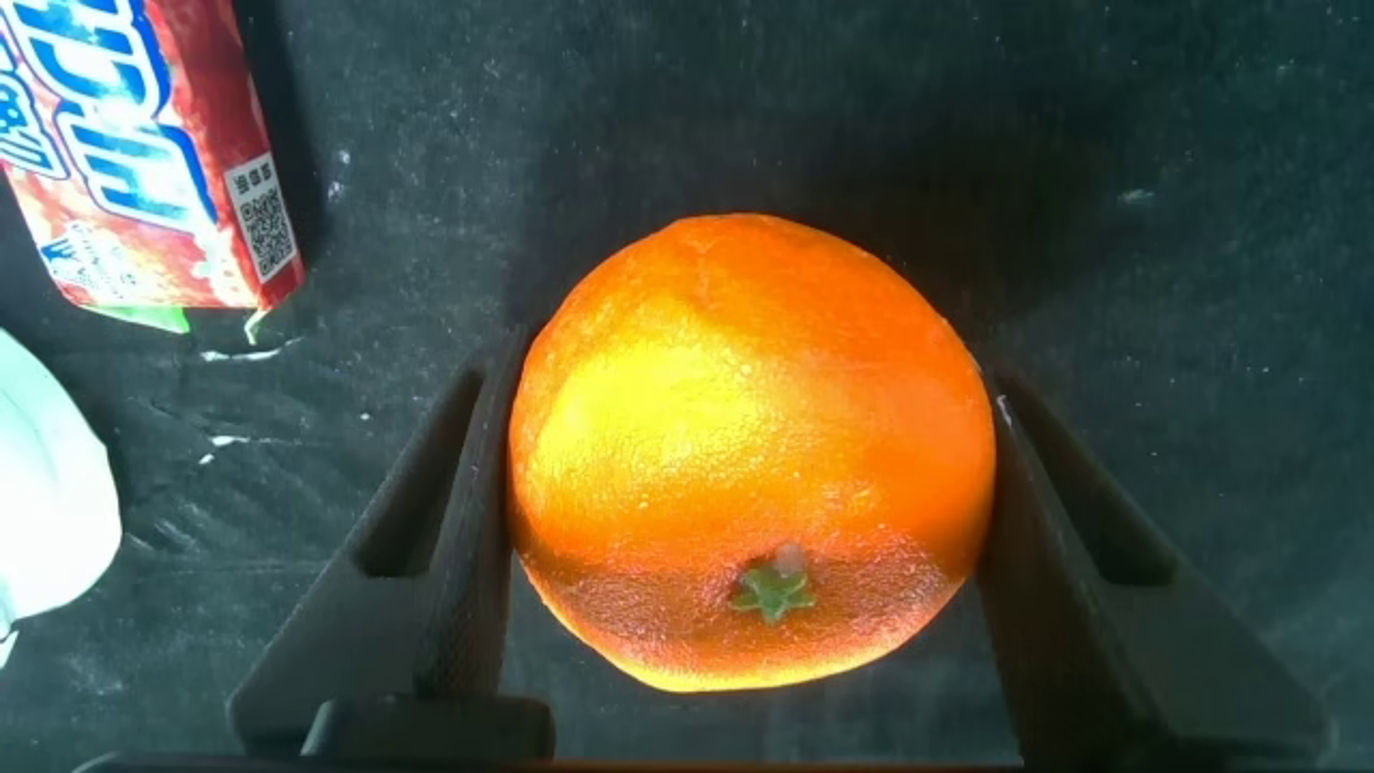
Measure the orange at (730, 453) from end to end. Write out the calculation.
Real span: about 6.4 cm
Edges: (509, 453), (992, 453)
Apparent span = 992 - 509 = 483 px
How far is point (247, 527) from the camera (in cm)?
14.9
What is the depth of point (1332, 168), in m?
0.12
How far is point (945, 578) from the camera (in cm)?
9.4
